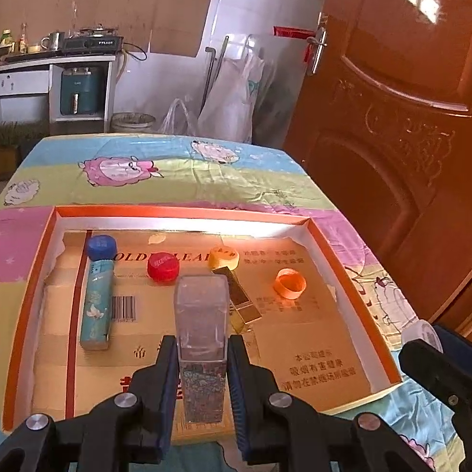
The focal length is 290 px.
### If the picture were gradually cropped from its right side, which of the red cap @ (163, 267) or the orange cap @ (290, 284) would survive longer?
the red cap

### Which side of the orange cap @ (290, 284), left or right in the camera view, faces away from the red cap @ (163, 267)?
right

